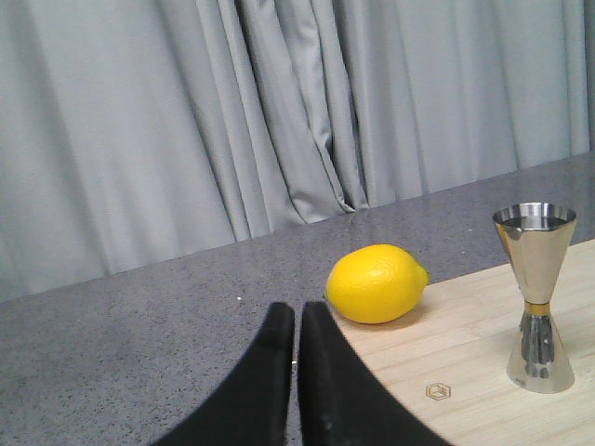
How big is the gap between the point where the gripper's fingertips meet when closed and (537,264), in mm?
215

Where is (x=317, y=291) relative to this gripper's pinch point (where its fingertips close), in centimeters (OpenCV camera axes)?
(2.3, 6.7, 41.2)

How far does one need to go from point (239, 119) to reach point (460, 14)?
1.286 feet

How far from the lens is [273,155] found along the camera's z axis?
0.717 metres

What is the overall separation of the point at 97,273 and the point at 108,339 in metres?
0.217

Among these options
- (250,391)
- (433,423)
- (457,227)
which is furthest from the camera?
(457,227)

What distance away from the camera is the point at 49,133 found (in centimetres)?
64.4

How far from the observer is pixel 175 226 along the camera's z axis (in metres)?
0.705

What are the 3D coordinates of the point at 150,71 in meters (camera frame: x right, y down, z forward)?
(-0.204, -0.184, 0.637)

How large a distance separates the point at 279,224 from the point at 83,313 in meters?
0.308

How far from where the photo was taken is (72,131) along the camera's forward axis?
2.190 ft

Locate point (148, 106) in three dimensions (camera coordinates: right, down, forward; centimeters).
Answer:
(-21.1, -13.8, 64.8)

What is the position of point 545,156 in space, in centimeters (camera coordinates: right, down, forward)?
(45.4, -8.7, 85.0)

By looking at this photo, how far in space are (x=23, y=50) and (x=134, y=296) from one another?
14.12 inches

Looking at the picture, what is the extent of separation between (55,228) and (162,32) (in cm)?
31.7

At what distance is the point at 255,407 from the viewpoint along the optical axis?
7.0 cm

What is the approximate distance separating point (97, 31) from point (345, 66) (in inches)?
13.94

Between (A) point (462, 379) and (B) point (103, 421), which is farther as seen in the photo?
(B) point (103, 421)

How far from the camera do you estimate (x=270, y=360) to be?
84 mm

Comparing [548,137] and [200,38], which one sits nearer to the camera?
[200,38]

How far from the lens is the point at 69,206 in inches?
26.26

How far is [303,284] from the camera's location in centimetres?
55.0

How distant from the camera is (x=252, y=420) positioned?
0.217ft

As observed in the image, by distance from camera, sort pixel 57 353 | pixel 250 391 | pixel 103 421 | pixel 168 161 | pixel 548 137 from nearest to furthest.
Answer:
pixel 250 391 < pixel 103 421 < pixel 57 353 < pixel 168 161 < pixel 548 137

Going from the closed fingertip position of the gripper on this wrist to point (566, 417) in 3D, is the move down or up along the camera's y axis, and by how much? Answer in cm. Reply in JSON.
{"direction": "down", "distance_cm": 9.4}

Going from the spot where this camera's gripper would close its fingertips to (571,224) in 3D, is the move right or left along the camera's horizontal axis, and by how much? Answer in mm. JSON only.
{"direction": "right", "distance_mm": 160}

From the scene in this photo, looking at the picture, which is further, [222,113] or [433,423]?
[222,113]
